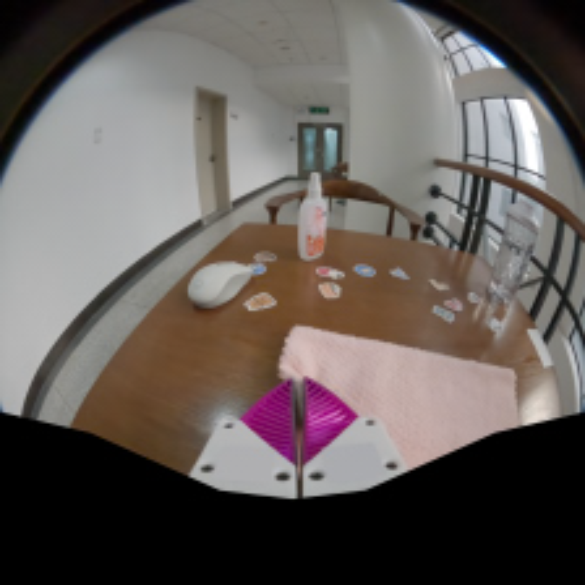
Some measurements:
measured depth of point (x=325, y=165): 5.82 m
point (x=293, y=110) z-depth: 5.11 m
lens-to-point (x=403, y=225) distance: 1.29 m
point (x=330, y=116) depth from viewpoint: 4.96 m
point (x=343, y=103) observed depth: 4.38 m
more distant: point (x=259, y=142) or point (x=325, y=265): point (x=259, y=142)
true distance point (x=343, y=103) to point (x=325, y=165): 2.07 m
